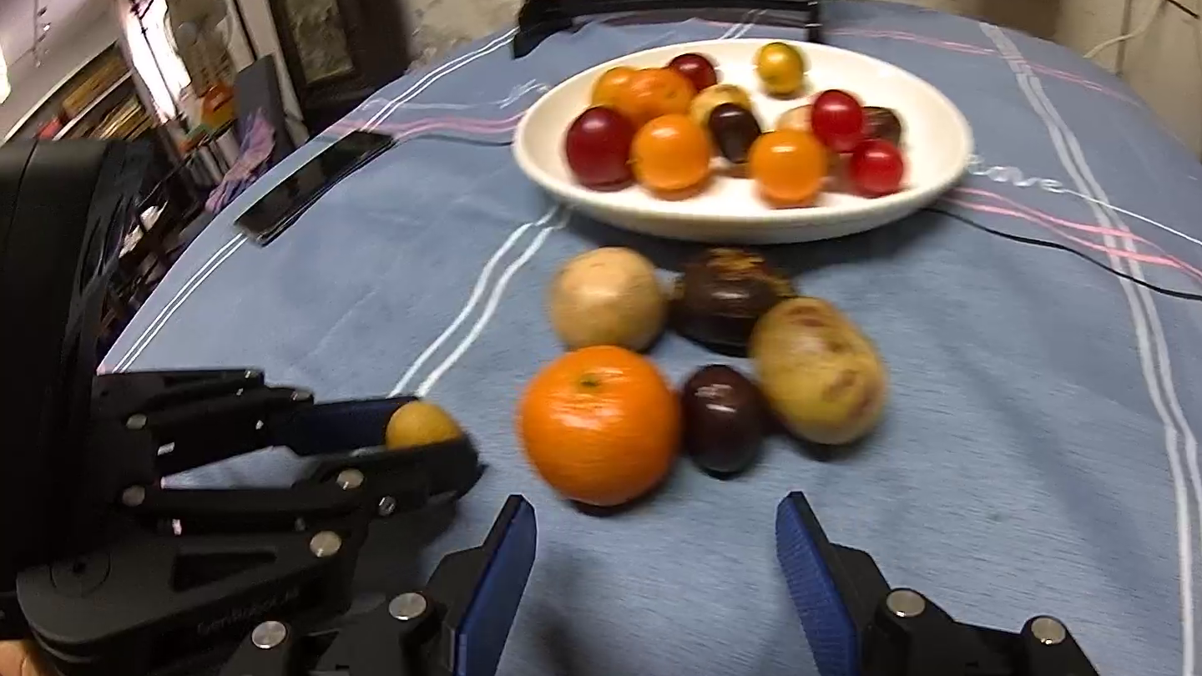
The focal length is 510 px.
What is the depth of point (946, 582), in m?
0.120
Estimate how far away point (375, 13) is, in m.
1.107
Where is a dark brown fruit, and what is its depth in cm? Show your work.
Position in the image: (724, 407)
Edges: (721, 366), (728, 474)
Span in pixels = sqrt((728 - 721)^2 + (474 - 366)^2) = 108 px
True span ≈ 3.2 cm
Depth = focal length * true span / span in pixels = 510 * 3.2 / 108 = 15.1 cm
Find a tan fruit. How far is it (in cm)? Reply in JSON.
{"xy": [821, 374], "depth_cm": 13.3}
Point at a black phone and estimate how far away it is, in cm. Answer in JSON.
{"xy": [301, 189], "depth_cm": 34.3}
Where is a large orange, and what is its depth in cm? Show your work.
Position in the image: (598, 415)
Edges: (555, 360), (647, 491)
Span in pixels = sqrt((647 - 555)^2 + (491 - 360)^2) = 160 px
True span ≈ 4.4 cm
Depth = focal length * true span / span in pixels = 510 * 4.4 / 160 = 14.0 cm
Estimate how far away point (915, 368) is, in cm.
16.5
